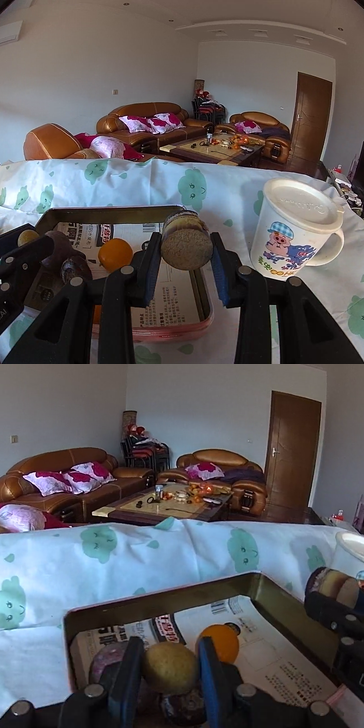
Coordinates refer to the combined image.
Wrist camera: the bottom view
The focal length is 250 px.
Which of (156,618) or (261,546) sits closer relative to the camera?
(156,618)

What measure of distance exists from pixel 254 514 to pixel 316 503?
59.39 inches

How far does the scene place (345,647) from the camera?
83 millimetres

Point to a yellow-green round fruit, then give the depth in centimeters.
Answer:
(171, 668), 9.4 centimeters

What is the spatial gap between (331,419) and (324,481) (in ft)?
3.626

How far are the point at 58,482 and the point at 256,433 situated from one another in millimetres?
3271

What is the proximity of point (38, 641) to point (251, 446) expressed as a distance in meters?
4.351

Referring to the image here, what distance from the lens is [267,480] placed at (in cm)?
407.2

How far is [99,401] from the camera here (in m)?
3.332

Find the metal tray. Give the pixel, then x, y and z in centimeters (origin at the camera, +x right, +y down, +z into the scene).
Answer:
[161,603], at (-1.8, 5.1, 21.5)

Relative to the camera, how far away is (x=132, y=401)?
13.172ft

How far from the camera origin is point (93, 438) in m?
3.404

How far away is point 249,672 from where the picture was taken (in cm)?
18.0

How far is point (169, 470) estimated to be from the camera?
354.6 centimetres

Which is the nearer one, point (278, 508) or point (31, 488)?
point (31, 488)

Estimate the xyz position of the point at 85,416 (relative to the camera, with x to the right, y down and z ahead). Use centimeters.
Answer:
(-140.0, -200.4, 312.3)

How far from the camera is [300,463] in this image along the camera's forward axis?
3.823 meters

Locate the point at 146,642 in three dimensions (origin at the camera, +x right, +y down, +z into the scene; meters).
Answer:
(-0.031, 0.084, 0.202)

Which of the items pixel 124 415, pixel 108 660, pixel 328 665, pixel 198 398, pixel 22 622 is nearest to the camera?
pixel 108 660
